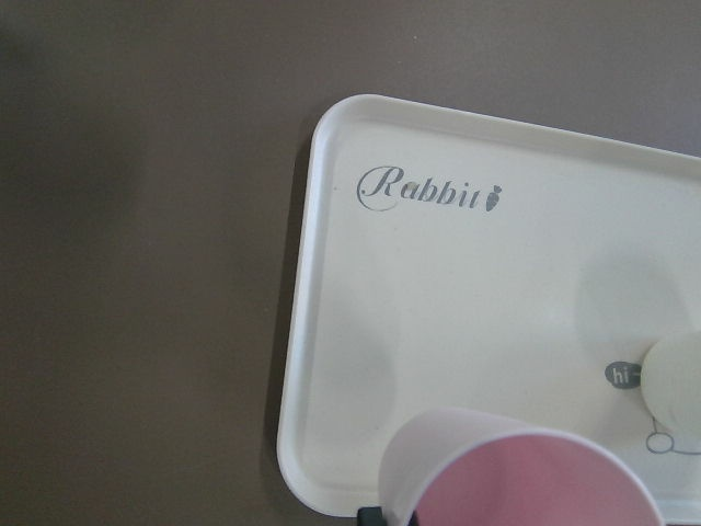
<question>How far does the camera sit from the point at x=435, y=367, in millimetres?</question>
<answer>Maybe 280 millimetres.</answer>
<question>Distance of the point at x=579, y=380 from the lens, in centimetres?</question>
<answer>29.7 centimetres, roughly.</answer>
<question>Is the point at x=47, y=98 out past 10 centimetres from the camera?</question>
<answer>yes</answer>
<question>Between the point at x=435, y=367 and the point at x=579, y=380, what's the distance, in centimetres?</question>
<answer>My estimate is 9.0 centimetres.</answer>
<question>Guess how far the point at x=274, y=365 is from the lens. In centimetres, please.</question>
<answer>It's 26.4 centimetres away.</answer>
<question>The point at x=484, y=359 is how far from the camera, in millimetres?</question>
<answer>Around 287 millimetres.</answer>
